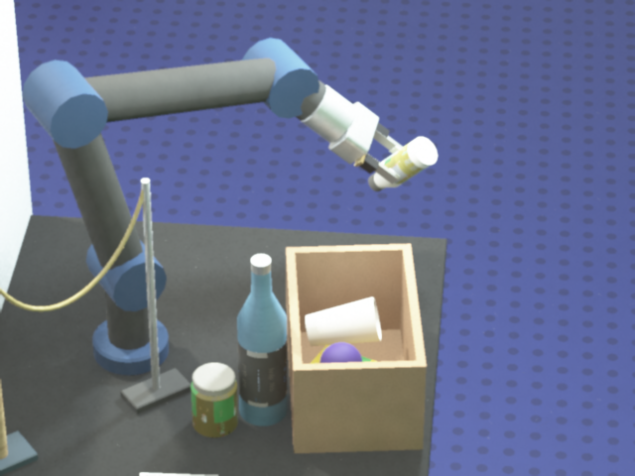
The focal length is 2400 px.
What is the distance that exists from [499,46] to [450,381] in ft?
4.103

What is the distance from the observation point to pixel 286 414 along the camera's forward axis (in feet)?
12.378

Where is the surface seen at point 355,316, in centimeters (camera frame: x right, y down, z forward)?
(6.0, 12.3, 374.5)

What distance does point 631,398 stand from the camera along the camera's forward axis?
4.811 metres

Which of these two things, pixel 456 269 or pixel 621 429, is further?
pixel 456 269

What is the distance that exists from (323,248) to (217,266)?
29.9 cm

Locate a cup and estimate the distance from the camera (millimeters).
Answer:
(344, 324), 3747 millimeters

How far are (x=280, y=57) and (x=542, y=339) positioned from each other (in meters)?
1.324

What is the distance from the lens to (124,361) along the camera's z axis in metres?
3.826

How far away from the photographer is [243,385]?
3.720m

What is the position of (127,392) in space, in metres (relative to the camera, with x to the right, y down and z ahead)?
(-0.301, 0.244, 3.793)

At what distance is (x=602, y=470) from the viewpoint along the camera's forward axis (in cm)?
464.4

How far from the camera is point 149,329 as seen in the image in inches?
146.71

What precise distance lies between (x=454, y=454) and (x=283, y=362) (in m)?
1.059

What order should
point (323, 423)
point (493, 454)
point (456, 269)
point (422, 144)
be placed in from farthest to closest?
1. point (456, 269)
2. point (493, 454)
3. point (422, 144)
4. point (323, 423)

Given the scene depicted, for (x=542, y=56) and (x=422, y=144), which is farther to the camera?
(x=542, y=56)

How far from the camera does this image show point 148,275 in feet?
11.994

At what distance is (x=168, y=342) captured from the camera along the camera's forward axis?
3.877 metres
